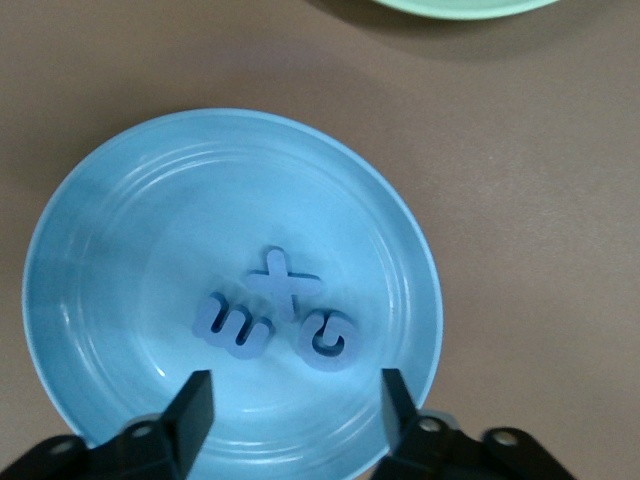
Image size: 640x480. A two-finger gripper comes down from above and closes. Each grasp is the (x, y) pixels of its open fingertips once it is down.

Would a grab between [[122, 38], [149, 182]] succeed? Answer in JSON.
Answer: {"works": false, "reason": "slips"}

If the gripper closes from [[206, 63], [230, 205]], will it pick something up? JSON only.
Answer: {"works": true}

